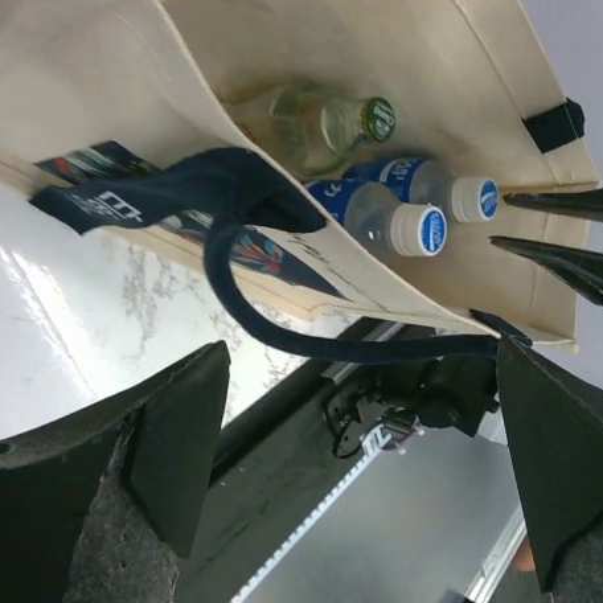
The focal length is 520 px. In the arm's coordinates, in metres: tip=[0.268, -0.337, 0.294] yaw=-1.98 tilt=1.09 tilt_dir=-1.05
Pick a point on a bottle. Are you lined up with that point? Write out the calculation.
Bottle: pixel (418, 180)
Spot straight below the gripper: (40, 292)
Gap right in the image: about 0.188 m
Gap up in the image: about 0.074 m
Image right, in the arm's axes = (cos(yaw), sin(yaw)) = (cos(-1.98), sin(-1.98)) = (-0.398, -0.917)
Image up, in the arm's axes = (-sin(yaw), cos(yaw)) = (0.917, -0.398)
Move = gap right * image right + gap up * image up = 0.188 * (-0.398, -0.917) + 0.074 * (0.917, -0.398) = (-0.007, -0.202) m
Target = tip + move = (0.268, -0.337) + (-0.007, -0.202) = (0.261, -0.539) m
Length of the move = sqrt((-0.007)^2 + (-0.202)^2) = 0.202 m
Lined up (within 0.02 m)? 0.202 >= 0.02, so no
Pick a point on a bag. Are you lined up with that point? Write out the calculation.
Bag: pixel (60, 61)
Spot straight below the gripper: (40, 292)
Gap right in the image: about -0.042 m, after correcting for the viewing angle (in raw pixels, the point is right of the landing spot)
Gap up in the image: about 0.094 m
Image right, in the arm's axes = (cos(yaw), sin(yaw)) = (cos(-1.98), sin(-1.98)) = (-0.398, -0.917)
Image up, in the arm's axes = (-sin(yaw), cos(yaw)) = (0.917, -0.398)
Move = gap right * image right + gap up * image up = -0.042 * (-0.398, -0.917) + 0.094 * (0.917, -0.398) = (0.103, 0.001) m
Target = tip + move = (0.268, -0.337) + (0.103, 0.001) = (0.371, -0.336) m
Length of the move = sqrt(0.103^2 + 0.001^2) = 0.103 m
Lined up (within 0.02 m)? 0.103 >= 0.02, so no
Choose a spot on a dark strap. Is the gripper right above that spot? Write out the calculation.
Dark strap: pixel (560, 126)
Spot straight below the gripper: (40, 292)
Gap right in the image: about 0.227 m
Gap up in the image: about 0.105 m
Image right, in the arm's axes = (cos(yaw), sin(yaw)) = (cos(-1.98), sin(-1.98)) = (-0.398, -0.917)
Image up, in the arm's axes = (-sin(yaw), cos(yaw)) = (0.917, -0.398)
Move = gap right * image right + gap up * image up = 0.227 * (-0.398, -0.917) + 0.105 * (0.917, -0.398) = (0.006, -0.250) m
Target = tip + move = (0.268, -0.337) + (0.006, -0.250) = (0.274, -0.587) m
Length of the move = sqrt(0.006^2 + (-0.250)^2) = 0.250 m
Lined up (within 0.02 m)? 0.250 >= 0.02, so no
